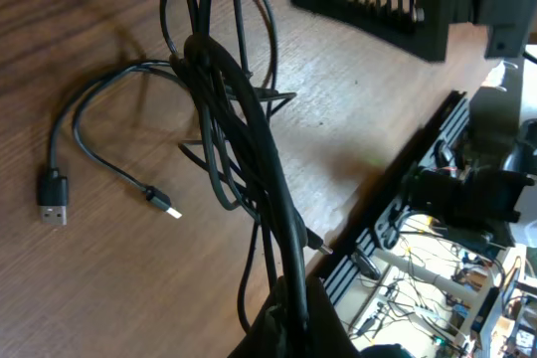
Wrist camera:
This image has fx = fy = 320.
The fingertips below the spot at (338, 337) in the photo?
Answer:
no
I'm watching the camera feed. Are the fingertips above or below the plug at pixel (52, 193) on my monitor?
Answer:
below
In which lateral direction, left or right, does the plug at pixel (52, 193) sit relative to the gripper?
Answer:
left
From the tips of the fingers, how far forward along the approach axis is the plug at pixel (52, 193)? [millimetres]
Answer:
96 mm
